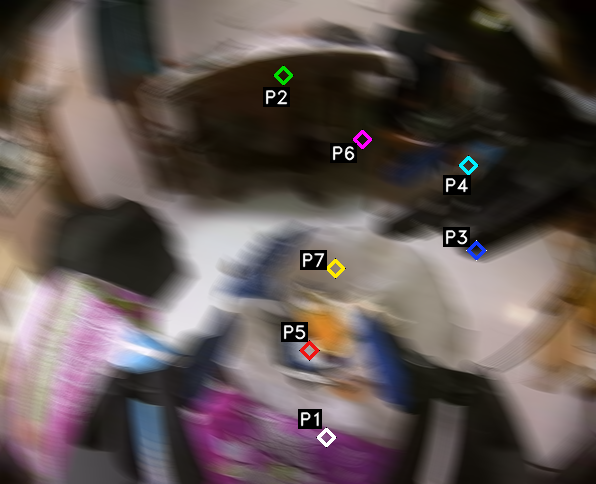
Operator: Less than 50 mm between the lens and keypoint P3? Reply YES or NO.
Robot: NO
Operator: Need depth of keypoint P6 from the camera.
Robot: About 1307 mm.
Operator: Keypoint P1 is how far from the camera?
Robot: It's 118 mm away.
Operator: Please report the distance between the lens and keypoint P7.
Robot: Around 317 mm.
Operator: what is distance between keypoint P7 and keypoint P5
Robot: Approximately 118 mm.
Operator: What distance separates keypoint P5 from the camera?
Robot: Close to 291 mm.
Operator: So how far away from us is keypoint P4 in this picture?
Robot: It's roughly 628 mm from the lens.
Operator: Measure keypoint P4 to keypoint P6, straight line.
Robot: I get 821 mm.
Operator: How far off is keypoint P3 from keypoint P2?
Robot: Roughly 631 mm.
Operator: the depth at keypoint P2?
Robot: 474 mm from the camera.
